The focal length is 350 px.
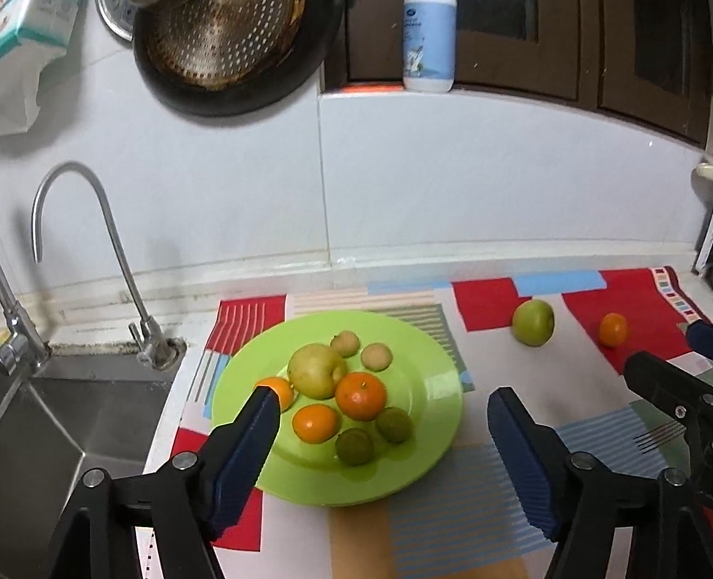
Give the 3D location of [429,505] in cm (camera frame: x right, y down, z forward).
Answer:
(5.0, 15.4, 20.9)

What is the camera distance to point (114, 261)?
0.41 m

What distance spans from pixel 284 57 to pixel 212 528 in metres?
0.35

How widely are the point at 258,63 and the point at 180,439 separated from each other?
1.118ft

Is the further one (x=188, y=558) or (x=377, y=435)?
(x=377, y=435)

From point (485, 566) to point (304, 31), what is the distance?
1.498 ft

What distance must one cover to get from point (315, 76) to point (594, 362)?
0.43 metres

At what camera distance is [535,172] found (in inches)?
15.09

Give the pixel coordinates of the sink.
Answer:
[49,426]

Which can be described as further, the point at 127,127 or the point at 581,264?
the point at 581,264

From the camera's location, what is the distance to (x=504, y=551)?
0.17 m

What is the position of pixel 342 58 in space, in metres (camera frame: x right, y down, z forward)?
(-0.023, -0.284, 0.360)

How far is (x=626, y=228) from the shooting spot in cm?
43.0

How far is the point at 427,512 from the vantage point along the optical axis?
0.670 ft

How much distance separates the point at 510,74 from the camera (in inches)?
14.67

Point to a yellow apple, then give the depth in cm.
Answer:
(316, 371), 27.9 cm

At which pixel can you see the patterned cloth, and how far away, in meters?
(444, 567), 0.167 meters

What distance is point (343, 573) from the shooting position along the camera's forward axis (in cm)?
16.9

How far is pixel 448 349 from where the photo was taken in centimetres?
34.9

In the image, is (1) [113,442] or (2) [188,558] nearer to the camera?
(2) [188,558]
